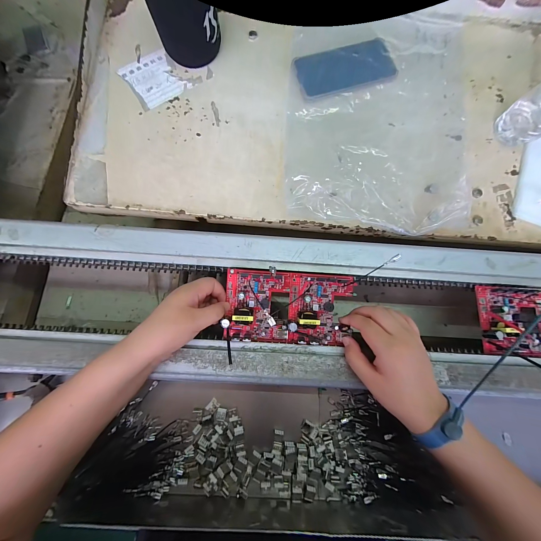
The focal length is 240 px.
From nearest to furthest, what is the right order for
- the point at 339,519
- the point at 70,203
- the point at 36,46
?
the point at 339,519
the point at 70,203
the point at 36,46

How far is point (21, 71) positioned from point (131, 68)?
0.373 meters

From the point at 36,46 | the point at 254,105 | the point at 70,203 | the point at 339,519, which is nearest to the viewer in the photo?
the point at 339,519

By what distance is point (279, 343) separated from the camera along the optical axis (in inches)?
12.40

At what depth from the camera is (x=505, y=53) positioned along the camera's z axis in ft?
1.336

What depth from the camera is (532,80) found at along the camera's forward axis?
39.8 cm

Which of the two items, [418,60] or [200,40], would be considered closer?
[200,40]

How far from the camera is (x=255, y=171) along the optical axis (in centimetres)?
36.3

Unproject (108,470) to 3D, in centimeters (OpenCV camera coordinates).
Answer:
(-21.3, 26.3, 31.0)

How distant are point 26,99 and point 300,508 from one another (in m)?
0.889

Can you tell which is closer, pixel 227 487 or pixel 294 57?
pixel 227 487

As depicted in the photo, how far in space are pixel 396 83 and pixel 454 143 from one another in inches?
5.33

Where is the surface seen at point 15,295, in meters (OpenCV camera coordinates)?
(-0.454, 0.045, 0.420)

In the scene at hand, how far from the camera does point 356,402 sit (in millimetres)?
343

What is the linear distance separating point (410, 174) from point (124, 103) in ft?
1.497

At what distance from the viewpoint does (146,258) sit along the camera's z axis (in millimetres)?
328

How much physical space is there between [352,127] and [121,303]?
0.491m

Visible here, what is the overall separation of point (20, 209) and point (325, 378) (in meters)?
0.619

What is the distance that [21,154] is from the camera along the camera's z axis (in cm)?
47.8

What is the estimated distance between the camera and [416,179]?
375 mm

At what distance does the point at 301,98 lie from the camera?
14.64 inches

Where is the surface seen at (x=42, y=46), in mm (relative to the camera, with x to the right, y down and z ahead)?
(-513, -503, 530)

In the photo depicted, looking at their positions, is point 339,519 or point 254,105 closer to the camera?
point 339,519
